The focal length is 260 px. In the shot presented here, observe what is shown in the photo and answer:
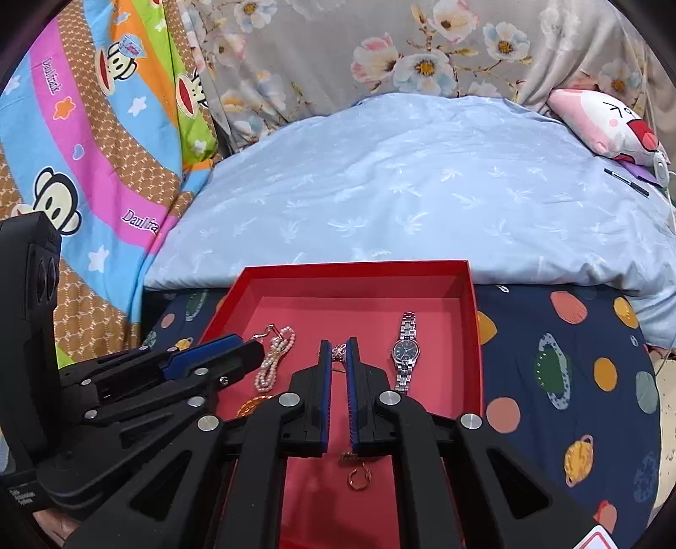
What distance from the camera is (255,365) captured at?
0.15 metres

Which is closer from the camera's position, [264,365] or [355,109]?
[264,365]

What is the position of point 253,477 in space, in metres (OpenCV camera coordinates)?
(-0.020, 0.046, 0.047)

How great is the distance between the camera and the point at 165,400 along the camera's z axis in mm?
76

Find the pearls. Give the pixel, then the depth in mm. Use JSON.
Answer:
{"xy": [274, 358], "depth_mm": 237}

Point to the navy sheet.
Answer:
[570,380]

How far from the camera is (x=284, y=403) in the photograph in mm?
77

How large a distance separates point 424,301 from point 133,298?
470 mm

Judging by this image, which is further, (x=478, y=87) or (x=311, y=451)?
(x=478, y=87)

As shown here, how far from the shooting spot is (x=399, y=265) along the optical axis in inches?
9.25

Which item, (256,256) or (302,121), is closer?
(256,256)

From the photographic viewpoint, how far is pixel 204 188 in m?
0.64

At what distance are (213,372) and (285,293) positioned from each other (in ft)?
0.61

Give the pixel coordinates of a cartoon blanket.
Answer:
[83, 147]

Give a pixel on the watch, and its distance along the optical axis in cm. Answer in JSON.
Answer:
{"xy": [404, 351], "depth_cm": 21.0}

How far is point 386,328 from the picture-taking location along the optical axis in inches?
9.52

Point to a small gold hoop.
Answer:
(359, 479)

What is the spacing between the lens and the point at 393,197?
0.34 metres

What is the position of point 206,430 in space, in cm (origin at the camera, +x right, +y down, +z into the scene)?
(-3.9, 4.3, 6.1)

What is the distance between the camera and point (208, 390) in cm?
9.7

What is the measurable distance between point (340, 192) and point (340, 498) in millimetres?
384

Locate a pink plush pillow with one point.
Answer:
[604,122]

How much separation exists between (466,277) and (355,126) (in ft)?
2.28
